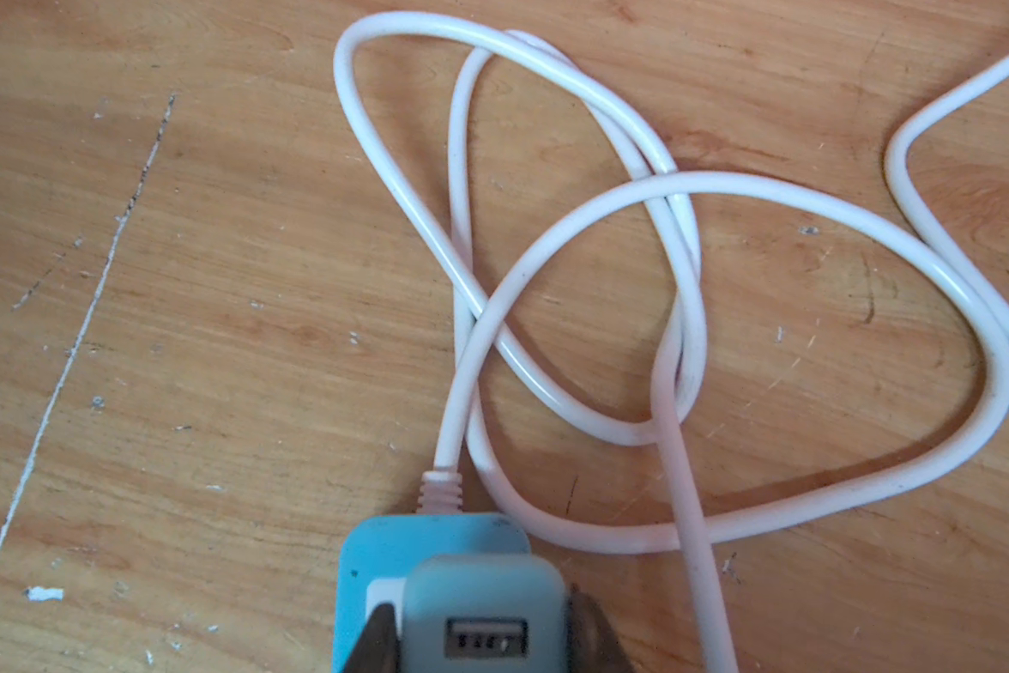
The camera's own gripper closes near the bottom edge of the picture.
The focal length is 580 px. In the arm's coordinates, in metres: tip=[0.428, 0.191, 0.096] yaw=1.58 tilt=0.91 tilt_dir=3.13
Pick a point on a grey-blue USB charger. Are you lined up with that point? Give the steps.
Grey-blue USB charger: pixel (484, 659)
Where the gripper would land if it went straight down: (490, 633)
Offset right in the picture ≈ -0.001 m
Offset up in the picture ≈ -0.003 m
Picture right, in the arm's axes = (cos(yaw), sin(yaw)) = (cos(1.58), sin(1.58)) = (-0.009, 1.000)
Picture up, in the arm's axes = (-sin(yaw), cos(yaw)) = (-1.000, -0.009)
Move = offset right × picture right + offset up × picture up = -0.001 × (-0.009, 1.000) + (-0.003) × (-1.000, -0.009) = (0.003, -0.001) m
New position = tip + move = (0.428, 0.191) + (0.003, -0.001) = (0.431, 0.190) m
Length of the move = √(0.003² + (-0.001)²) = 0.003 m
Lined up (within 0.02 m)? 0.003 < 0.02, so yes
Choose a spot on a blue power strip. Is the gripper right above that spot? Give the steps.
Blue power strip: pixel (377, 552)
Where the gripper would land if it went straight down: (490, 633)
Offset right in the picture ≈ -0.027 m
Offset up in the picture ≈ 0.014 m
Picture right, in the arm's axes = (cos(yaw), sin(yaw)) = (cos(1.58), sin(1.58)) = (-0.009, 1.000)
Picture up, in the arm's axes = (-sin(yaw), cos(yaw)) = (-1.000, -0.009)
Move = offset right × picture right + offset up × picture up = -0.027 × (-0.009, 1.000) + 0.014 × (-1.000, -0.009) = (-0.014, -0.027) m
New position = tip + move = (0.428, 0.191) + (-0.014, -0.027) = (0.414, 0.164) m
Length of the move = √((-0.014)² + (-0.027)²) = 0.030 m
Lined up (within 0.02 m)? 0.030 ≥ 0.02, so no
